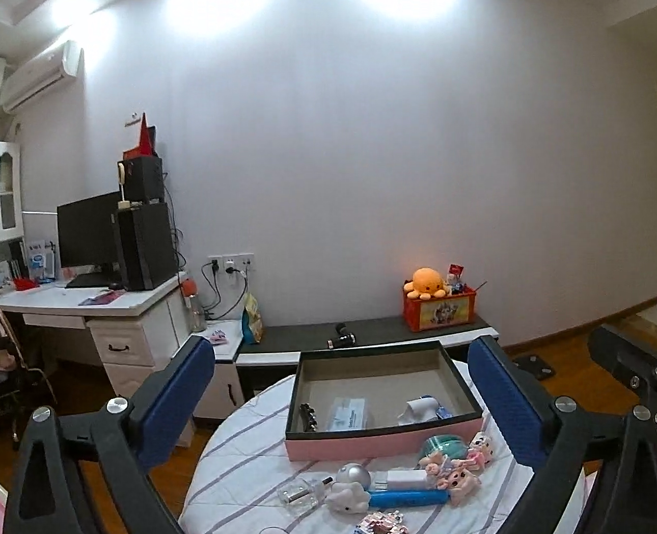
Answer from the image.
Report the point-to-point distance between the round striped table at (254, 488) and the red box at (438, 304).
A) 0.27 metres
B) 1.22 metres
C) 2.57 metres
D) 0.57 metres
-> B)
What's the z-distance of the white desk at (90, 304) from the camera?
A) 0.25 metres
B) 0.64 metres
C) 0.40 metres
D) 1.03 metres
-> D)
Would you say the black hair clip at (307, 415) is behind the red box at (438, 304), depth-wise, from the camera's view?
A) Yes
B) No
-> B)
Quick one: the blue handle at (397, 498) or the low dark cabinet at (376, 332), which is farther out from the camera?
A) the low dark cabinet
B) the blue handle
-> A)
